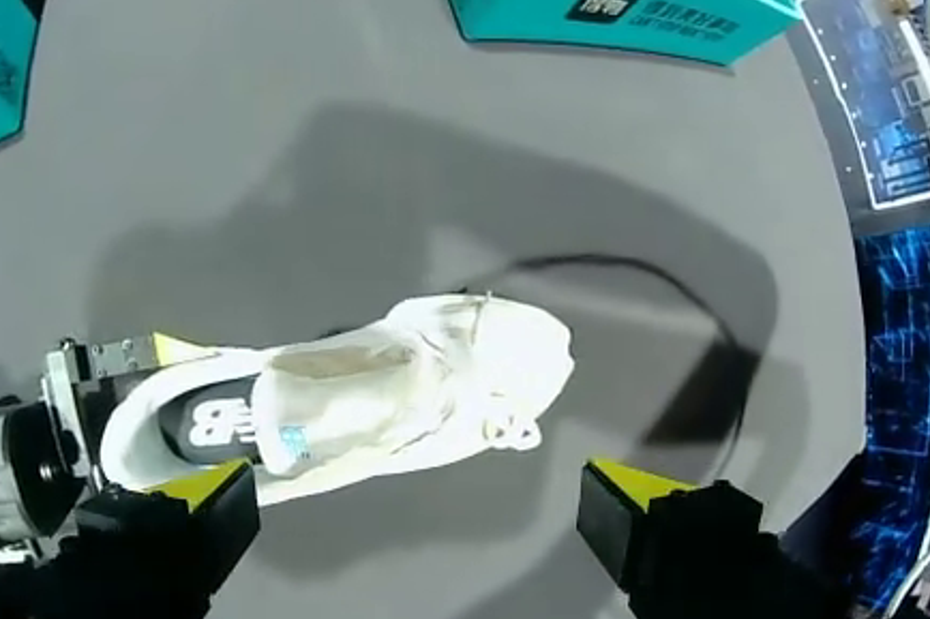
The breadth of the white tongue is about 3.6 inches.
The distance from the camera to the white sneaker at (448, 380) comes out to 9.7 inches.
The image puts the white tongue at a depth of 8.8 inches.
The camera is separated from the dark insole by 9.7 inches.
